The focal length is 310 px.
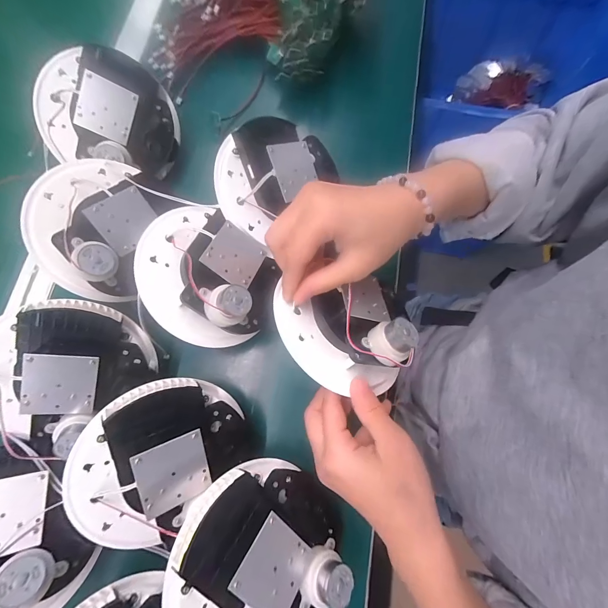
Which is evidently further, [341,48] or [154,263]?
[341,48]

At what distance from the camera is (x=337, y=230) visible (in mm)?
194

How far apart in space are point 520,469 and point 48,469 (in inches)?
13.40

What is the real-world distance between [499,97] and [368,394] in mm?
927

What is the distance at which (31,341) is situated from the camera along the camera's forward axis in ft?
0.753

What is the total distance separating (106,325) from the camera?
243 millimetres

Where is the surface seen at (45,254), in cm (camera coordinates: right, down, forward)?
(-21.6, -4.1, 25.9)

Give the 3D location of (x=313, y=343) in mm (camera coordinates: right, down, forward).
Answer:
(7, 29, 232)

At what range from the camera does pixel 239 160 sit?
0.267m

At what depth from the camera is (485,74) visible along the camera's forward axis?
2.604 feet

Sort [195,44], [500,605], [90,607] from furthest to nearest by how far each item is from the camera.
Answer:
[195,44], [500,605], [90,607]

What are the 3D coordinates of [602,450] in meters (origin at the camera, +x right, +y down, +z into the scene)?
(0.156, 0.077, 0.162)

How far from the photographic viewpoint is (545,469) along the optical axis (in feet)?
0.603

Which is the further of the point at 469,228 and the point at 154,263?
the point at 469,228

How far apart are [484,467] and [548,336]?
0.106 m

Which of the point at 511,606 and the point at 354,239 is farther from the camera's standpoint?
the point at 511,606

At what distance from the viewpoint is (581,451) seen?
0.554 ft

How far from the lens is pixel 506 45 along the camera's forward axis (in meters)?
0.765

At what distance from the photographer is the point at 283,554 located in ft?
0.666

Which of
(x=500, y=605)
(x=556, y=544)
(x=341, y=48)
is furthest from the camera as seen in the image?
(x=341, y=48)

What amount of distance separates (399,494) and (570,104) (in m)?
0.321

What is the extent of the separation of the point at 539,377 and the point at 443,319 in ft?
0.604

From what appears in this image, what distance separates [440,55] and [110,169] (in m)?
0.893
